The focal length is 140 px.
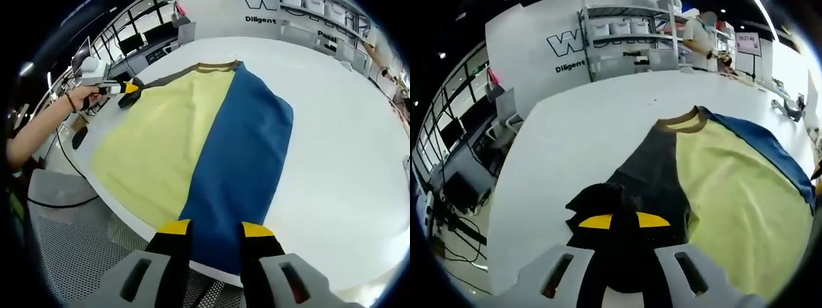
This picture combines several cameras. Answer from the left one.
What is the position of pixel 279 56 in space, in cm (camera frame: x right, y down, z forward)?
(26.5, -41.6, 36.8)

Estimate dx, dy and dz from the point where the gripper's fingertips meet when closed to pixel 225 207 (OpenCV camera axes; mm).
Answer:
(3, -4, 17)

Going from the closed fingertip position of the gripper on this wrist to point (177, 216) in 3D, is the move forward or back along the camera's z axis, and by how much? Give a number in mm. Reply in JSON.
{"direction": "forward", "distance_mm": 21}

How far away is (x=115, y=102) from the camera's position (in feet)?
1.244

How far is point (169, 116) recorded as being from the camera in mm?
244

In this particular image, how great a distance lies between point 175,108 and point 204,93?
6.8 cm

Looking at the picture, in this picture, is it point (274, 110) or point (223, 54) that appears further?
point (223, 54)

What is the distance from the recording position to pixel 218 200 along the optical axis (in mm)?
148

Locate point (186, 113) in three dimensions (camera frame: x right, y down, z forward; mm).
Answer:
(-49, -86, 235)

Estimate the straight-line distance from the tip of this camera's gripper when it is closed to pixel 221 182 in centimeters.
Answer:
4.3

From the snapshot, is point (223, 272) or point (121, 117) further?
point (121, 117)

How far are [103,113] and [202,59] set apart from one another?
434 mm

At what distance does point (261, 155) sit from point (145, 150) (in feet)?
0.601

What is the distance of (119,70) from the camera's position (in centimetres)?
162.1

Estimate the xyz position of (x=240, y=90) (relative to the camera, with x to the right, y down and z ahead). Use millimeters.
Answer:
(54, -142, 243)

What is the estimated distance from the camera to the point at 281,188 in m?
0.146

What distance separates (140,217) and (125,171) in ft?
0.298

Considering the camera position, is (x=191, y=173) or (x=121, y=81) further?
(x=121, y=81)

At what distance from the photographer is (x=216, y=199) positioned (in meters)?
0.150

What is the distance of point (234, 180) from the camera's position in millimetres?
158

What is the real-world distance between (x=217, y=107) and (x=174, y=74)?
263 mm

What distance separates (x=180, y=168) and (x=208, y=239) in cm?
9.9

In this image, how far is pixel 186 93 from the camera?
269mm

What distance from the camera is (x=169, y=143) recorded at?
207 mm

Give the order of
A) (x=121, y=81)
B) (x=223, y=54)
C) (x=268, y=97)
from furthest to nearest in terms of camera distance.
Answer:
1. (x=223, y=54)
2. (x=121, y=81)
3. (x=268, y=97)

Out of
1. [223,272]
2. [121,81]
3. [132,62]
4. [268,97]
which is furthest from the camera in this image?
[132,62]

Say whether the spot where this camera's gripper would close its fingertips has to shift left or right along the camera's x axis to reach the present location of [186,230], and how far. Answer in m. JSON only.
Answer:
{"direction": "left", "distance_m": 0.031}
